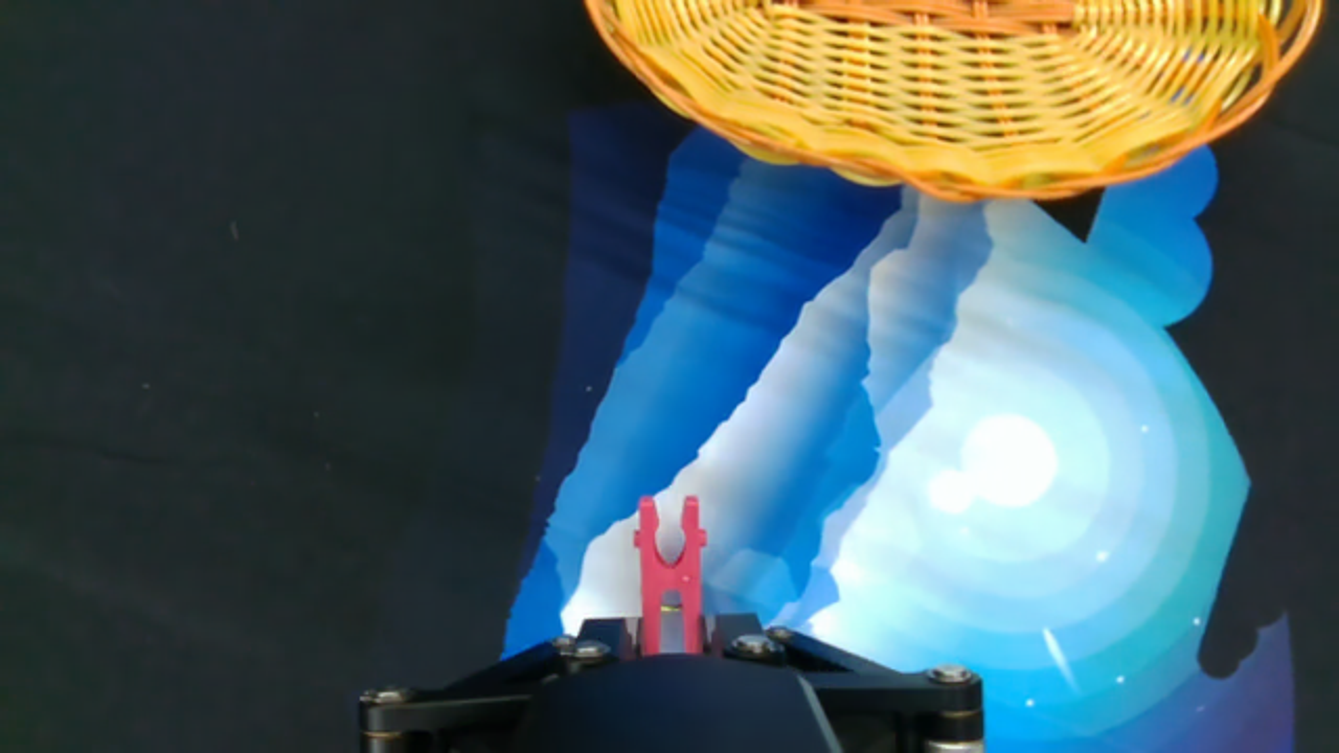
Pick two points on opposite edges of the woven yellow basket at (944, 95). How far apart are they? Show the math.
Actual span ≈ 17.0 cm
Edge pixels: (662, 100), (1266, 100)
Span in the image = 1266 − 662 = 604 px
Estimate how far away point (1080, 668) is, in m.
0.295
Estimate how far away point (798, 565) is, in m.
0.296
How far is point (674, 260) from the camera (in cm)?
30.6
